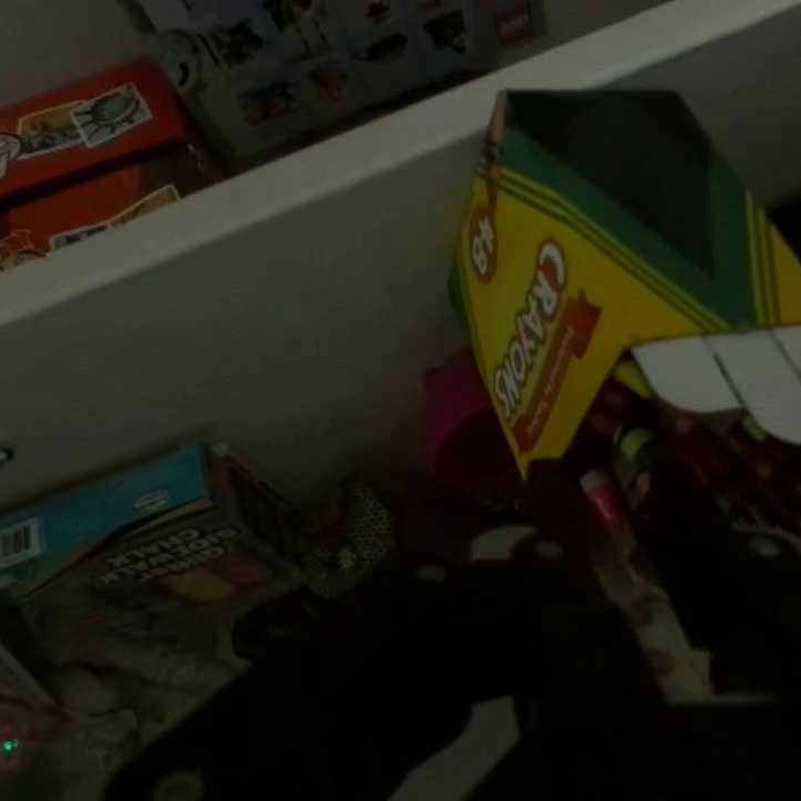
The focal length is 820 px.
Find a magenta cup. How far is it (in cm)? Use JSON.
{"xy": [456, 428], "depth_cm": 27.6}
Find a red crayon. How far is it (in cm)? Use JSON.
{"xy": [604, 505], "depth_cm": 20.5}
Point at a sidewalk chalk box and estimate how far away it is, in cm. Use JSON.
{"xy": [128, 546], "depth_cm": 27.7}
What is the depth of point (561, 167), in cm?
19.6
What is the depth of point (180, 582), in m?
0.307
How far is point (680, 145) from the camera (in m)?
0.208
